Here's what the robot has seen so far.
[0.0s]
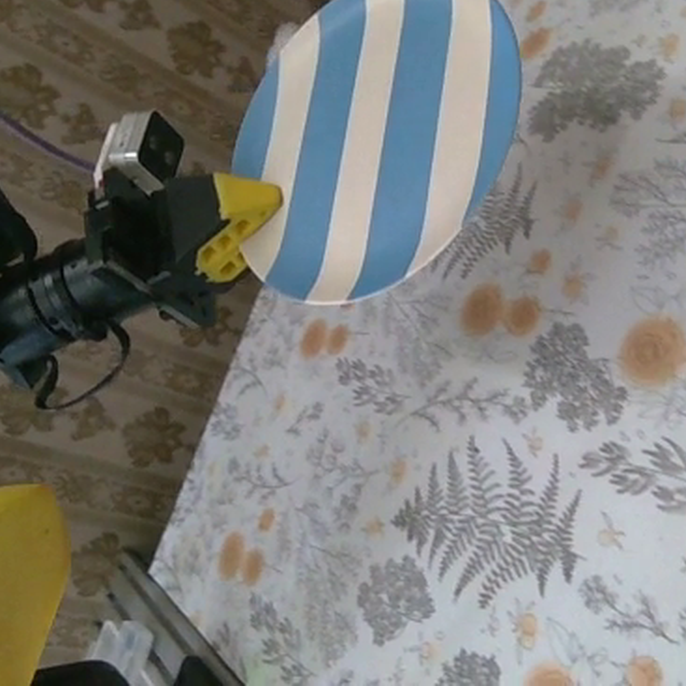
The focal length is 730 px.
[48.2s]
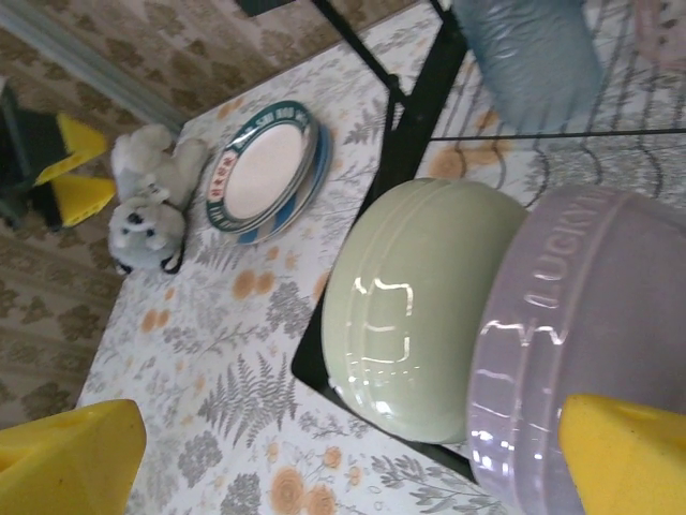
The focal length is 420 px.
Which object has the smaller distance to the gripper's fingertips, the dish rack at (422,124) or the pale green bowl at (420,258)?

The pale green bowl

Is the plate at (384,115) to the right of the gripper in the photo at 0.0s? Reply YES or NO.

NO

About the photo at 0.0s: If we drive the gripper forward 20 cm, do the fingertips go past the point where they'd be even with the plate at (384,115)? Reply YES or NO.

NO

